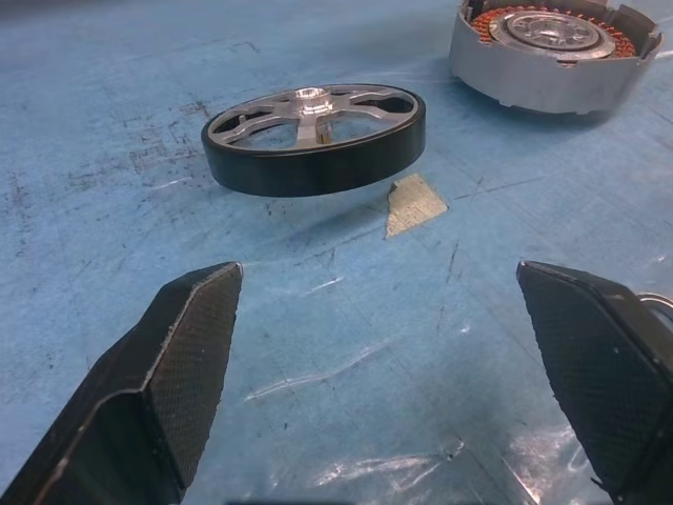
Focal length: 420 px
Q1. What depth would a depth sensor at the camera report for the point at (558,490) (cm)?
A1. approx. 9.8 centimetres

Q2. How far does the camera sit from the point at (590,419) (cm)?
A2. approx. 7.4 centimetres

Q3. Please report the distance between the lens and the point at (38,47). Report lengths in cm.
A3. approx. 26.4 centimetres

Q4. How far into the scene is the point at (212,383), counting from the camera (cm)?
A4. approx. 8.4 centimetres

